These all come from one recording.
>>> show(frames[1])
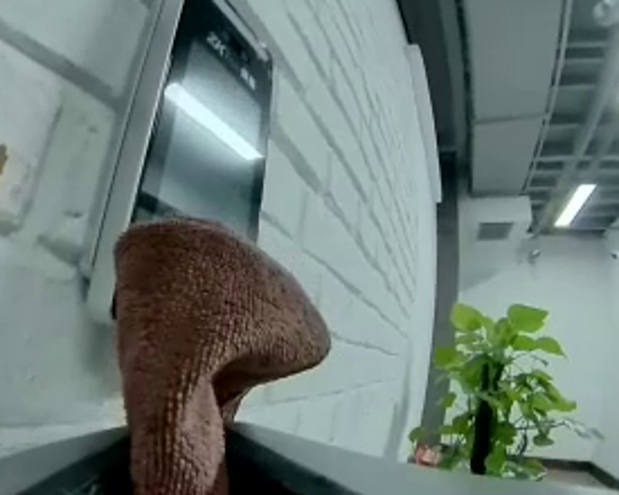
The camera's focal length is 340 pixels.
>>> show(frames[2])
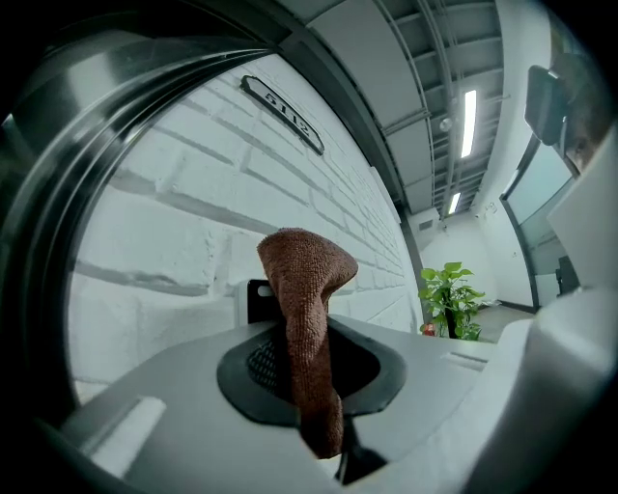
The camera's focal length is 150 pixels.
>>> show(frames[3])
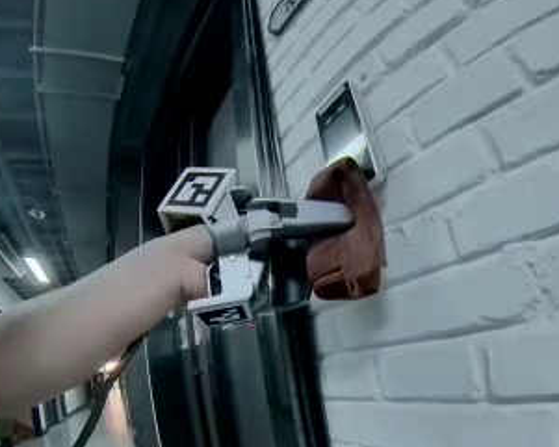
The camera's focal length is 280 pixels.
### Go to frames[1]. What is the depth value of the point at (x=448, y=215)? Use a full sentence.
The point at (x=448, y=215) appears at a camera distance of 364 cm.

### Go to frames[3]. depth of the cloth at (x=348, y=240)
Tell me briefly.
The cloth at (x=348, y=240) sits 28 cm from the camera.

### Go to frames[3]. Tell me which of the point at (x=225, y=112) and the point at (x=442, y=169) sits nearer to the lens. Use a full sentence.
Comparing how far the point at (x=225, y=112) and the point at (x=442, y=169) are from the camera, the nearer is the point at (x=442, y=169).

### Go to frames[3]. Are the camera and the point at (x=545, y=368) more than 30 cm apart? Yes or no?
no

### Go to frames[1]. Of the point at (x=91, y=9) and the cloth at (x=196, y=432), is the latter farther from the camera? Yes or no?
no

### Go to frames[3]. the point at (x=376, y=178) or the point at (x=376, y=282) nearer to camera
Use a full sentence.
When the point at (x=376, y=178) and the point at (x=376, y=282) are compared by distance to the camera, the closer is the point at (x=376, y=282).

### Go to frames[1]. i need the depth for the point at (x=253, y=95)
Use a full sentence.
The distance between the lens and the point at (x=253, y=95) is 16 cm.

